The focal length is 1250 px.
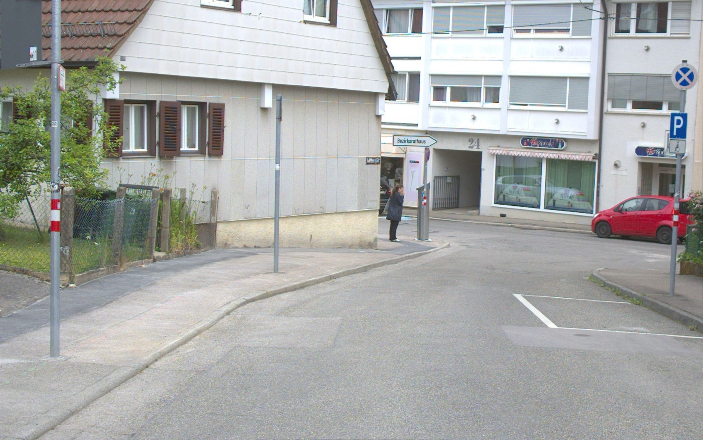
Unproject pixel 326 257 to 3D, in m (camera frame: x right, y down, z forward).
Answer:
(-0.46, 0.86, 25.81)

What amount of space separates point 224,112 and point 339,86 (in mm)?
3809

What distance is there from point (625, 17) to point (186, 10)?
1058 inches

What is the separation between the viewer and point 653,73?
1810 inches

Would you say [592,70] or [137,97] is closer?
[137,97]

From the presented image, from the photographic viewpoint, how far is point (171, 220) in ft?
72.7

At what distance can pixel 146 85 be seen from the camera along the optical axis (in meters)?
23.4

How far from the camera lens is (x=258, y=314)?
15.9 meters

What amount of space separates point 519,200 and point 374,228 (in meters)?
21.4

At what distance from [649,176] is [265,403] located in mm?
38910

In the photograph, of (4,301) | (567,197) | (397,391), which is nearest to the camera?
(397,391)

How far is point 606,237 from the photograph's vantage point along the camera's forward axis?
146 ft

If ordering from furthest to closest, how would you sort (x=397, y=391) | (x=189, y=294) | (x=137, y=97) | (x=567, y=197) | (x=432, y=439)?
1. (x=567, y=197)
2. (x=137, y=97)
3. (x=189, y=294)
4. (x=397, y=391)
5. (x=432, y=439)

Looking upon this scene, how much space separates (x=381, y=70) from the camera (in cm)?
2943

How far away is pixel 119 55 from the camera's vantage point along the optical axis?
19.5 meters

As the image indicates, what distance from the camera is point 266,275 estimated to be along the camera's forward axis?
20788mm

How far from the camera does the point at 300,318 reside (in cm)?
1563

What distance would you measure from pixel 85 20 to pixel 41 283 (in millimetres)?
8984

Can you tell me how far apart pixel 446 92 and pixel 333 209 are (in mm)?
24781

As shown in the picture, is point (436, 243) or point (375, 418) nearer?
point (375, 418)

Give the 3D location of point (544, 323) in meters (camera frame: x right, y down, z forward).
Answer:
(2.48, 1.36, 15.93)

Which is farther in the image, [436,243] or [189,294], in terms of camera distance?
[436,243]

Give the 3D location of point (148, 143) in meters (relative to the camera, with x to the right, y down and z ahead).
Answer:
(-3.86, -1.37, 24.07)
